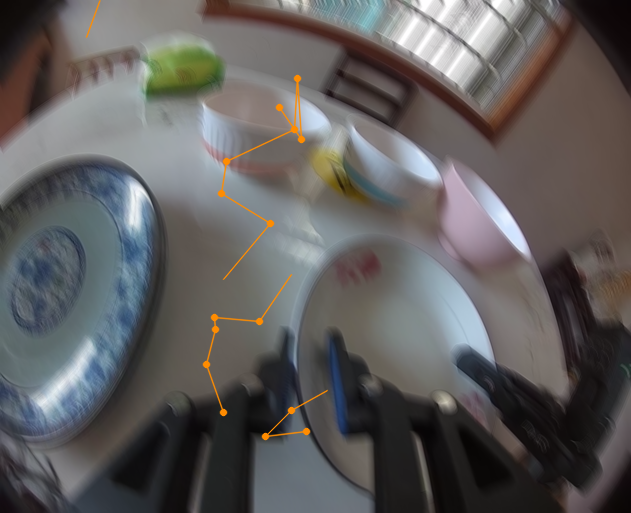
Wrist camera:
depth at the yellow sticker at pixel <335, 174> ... 25.1 cm
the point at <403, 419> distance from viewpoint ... 5.8 cm
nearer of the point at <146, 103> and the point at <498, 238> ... the point at <498, 238>
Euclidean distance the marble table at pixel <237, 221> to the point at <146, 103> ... 27.3 cm
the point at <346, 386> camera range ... 7.7 cm
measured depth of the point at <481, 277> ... 27.0 cm
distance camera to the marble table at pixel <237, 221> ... 16.7 cm
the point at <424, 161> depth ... 24.1 cm
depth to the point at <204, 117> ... 13.8 cm
